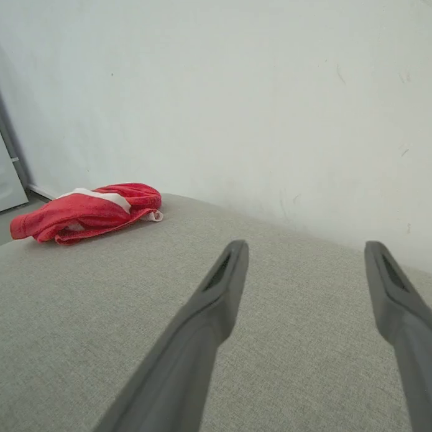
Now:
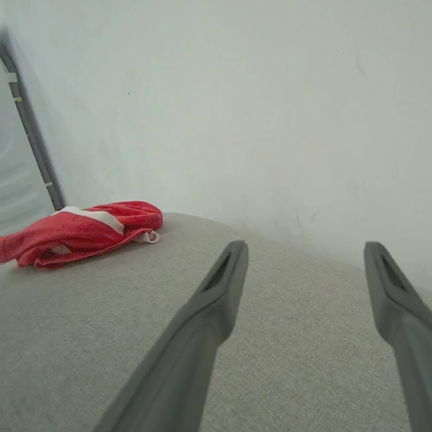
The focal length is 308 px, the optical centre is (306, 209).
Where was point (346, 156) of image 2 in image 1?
[325, 148]
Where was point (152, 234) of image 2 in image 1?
[157, 213]
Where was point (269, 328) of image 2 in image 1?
[272, 286]
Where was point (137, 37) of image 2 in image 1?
[122, 20]
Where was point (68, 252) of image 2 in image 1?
[82, 229]
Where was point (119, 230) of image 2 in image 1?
[127, 210]
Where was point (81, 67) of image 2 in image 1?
[57, 42]
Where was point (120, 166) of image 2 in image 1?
[99, 144]
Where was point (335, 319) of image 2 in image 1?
[320, 279]
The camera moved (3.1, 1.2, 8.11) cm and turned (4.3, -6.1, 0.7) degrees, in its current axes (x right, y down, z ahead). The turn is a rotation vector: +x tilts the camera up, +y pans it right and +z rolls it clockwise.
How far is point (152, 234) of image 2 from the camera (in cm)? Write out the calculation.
Same point in image 1: (157, 213)
Lens distortion: small
With the camera's turn undone = (157, 213) rotated by (-4.3, 6.1, -0.7) degrees = (195, 237)
Shift in x = 195 - 152 = 43 px
Pixels from centre = 195 - 306 = -111 px
Depth = (focal length × move right - pixels from centre × move ahead) / shift = (308 × 3.1 - (-111) × 8.11) / 43 = (954.8 - (-900.21)) / 43 = 1855.01 / 43 = 43.1 cm
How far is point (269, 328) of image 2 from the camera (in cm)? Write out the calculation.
Same point in image 1: (272, 286)
Lens distortion: small
With the camera's turn undone = (272, 286) rotated by (-4.3, 6.1, -0.7) degrees = (306, 311)
Shift in x = 306 - 269 = 37 px
Pixels from centre = 306 - 306 = 0 px
Depth = (focal length × move right - pixels from centre × move ahead) / shift = (308 × 3.1 - 0 × 8.11) / 37 = (954.8 - 0) / 37 = 954.8 / 37 = 25.8 cm
